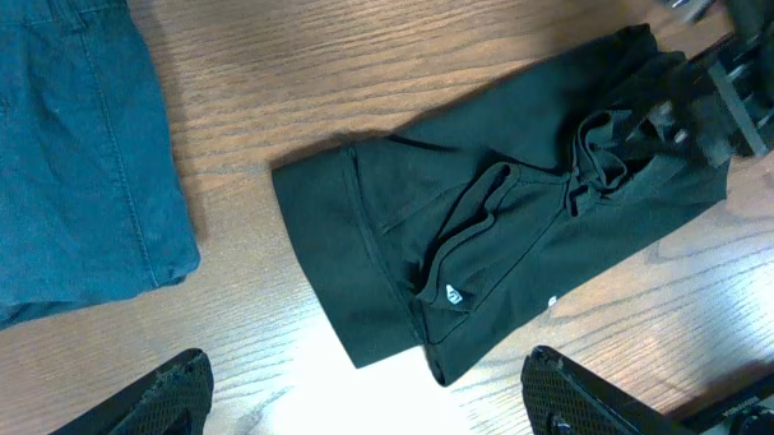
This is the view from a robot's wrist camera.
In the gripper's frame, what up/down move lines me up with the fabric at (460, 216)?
down by 8.6 cm
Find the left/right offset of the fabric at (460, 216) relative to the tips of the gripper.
right by 8.2 cm
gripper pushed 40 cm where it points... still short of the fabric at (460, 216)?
no
